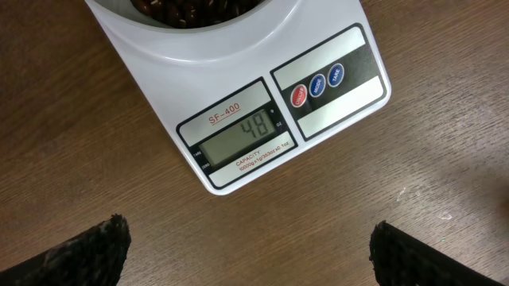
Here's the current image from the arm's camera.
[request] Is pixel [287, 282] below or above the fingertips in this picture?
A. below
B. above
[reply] A
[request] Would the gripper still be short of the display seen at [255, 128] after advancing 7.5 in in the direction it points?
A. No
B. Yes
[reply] A
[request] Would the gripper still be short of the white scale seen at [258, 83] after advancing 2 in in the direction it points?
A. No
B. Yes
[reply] B
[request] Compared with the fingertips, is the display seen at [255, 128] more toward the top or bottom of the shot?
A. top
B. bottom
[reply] A
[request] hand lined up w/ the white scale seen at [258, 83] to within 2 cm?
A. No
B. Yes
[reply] A
